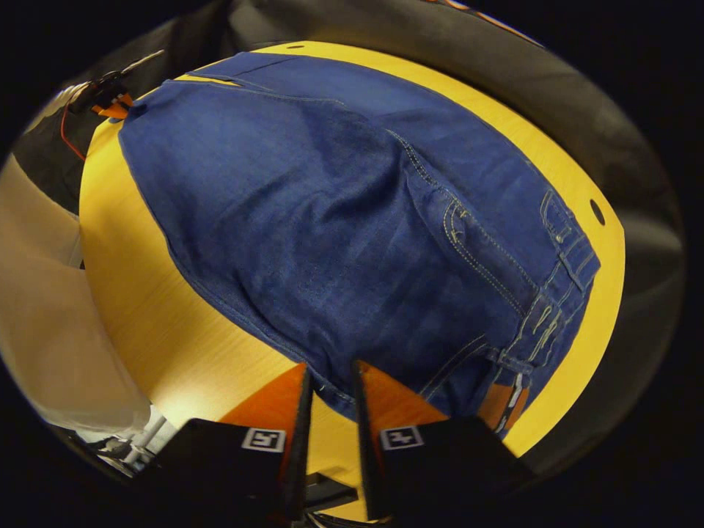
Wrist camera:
Operator: Guess how far the surface at column 388, row 303 is from the lens.
A. 5.9 cm B. 9.4 cm C. 14.9 cm
Robot: C.
Operator: Camera distance of the surface at column 266, row 287?
A. 3.4 cm B. 15.0 cm C. 7.1 cm
Robot: B.
Operator: am i right that the surface at column 404, row 347 is further from camera than the surface at column 344, row 93
A. No B. Yes
Robot: A.
Operator: Measure the surface at column 266, row 287 to the surface at column 382, row 214, straight line.
A. 10.0 cm B. 5.0 cm
Robot: A.
Operator: Quick one: depth of the surface at column 168, row 306?
A. 14.4 cm B. 53.6 cm C. 27.7 cm D. 103.5 cm
Robot: A.
Operator: How far away does the surface at column 382, row 214 sit from the point where this was shot?
A. 16.8 cm B. 11.2 cm
Robot: A.
Operator: Compute the depth of the surface at column 345, row 155 in camera coordinates.
A. 5.3 cm B. 2.8 cm C. 9.8 cm D. 18.3 cm
Robot: D.
